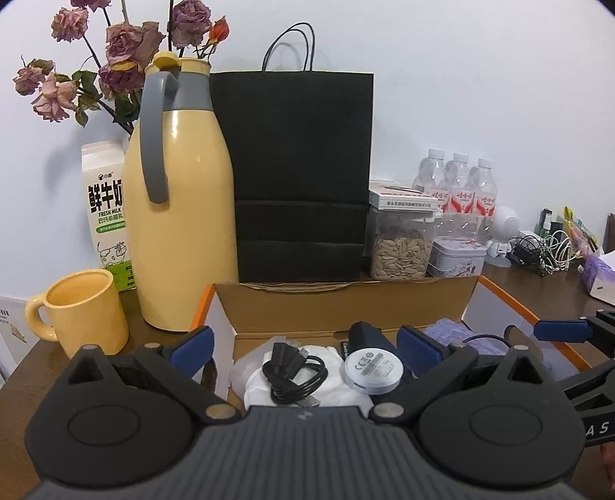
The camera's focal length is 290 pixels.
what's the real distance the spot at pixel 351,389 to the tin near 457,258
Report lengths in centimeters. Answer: 37.0 cm
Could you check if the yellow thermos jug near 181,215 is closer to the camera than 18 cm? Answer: No
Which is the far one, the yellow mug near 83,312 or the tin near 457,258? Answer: The tin
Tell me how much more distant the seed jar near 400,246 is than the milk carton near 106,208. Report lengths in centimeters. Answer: 10.1 cm
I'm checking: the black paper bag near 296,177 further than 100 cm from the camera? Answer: No
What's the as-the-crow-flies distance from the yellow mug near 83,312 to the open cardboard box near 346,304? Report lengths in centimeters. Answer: 28.0 cm
